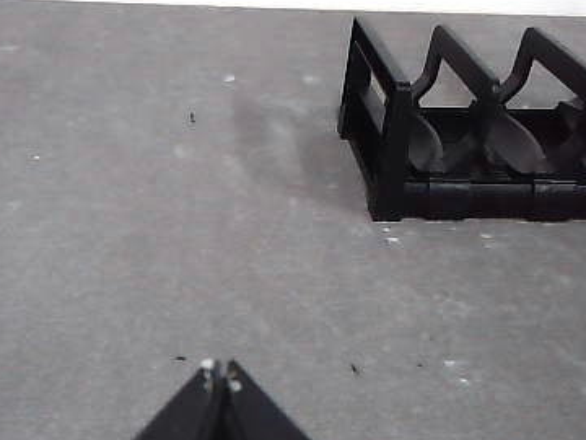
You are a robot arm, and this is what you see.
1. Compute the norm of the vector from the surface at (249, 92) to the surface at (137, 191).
About 16.6 centimeters, straight-line.
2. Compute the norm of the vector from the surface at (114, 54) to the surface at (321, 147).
About 21.4 centimeters, straight-line.
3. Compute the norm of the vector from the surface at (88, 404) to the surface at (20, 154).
About 21.2 centimeters, straight-line.
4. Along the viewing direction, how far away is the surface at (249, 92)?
54.3 centimeters, roughly.
